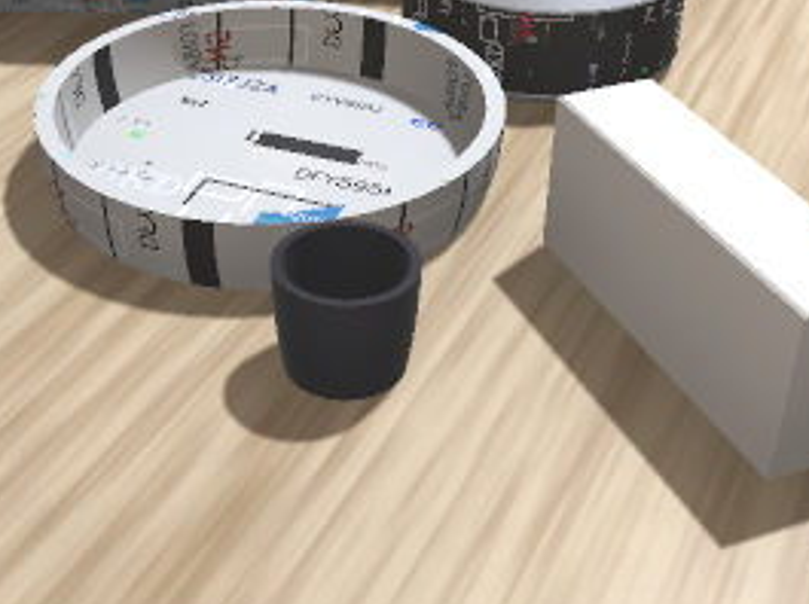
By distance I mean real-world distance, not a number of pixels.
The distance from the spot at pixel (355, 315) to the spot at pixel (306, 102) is 5.3 in.
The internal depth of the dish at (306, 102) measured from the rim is 0.7 in.
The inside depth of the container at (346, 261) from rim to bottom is 0.8 in.
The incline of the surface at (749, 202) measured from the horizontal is 0 deg.
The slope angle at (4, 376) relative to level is 0 deg.
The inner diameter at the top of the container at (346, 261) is 1.1 in.
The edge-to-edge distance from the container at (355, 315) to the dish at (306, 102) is 0.4 in.
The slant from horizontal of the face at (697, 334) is 90 deg.
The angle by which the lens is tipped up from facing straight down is 54 deg.
